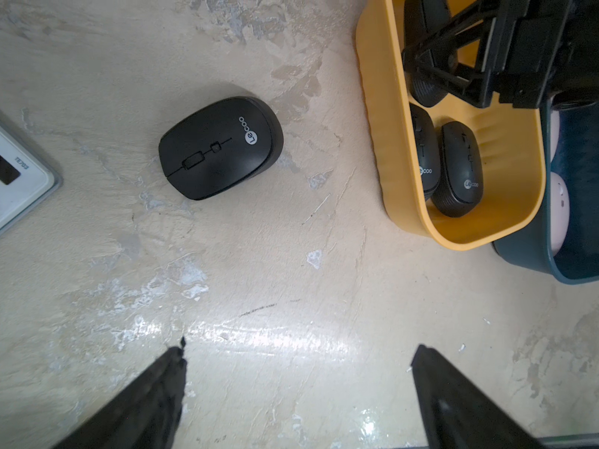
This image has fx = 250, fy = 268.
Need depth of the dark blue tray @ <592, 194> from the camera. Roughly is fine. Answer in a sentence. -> Relative to the camera, the dark blue tray @ <592, 194> sits at a depth of 12 in.
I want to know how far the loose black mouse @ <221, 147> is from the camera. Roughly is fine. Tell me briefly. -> The depth of the loose black mouse @ <221, 147> is 7 in.
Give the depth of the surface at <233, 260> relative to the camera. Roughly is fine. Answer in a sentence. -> The camera sees the surface at <233, 260> at a depth of 9 in.
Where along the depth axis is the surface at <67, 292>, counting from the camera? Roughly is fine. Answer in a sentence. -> From the look of it, the surface at <67, 292> is 7 in from the camera.
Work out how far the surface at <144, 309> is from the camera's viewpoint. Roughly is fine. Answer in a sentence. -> From the lens, the surface at <144, 309> is about 8 in away.
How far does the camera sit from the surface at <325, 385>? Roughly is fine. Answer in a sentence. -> Relative to the camera, the surface at <325, 385> sits at a depth of 10 in.
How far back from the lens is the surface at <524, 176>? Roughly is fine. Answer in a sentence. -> In camera coordinates, the surface at <524, 176> has a depth of 10 in.
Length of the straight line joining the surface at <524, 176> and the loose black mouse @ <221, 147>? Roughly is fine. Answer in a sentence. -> distance from the surface at <524, 176> to the loose black mouse @ <221, 147> is roughly 12 in
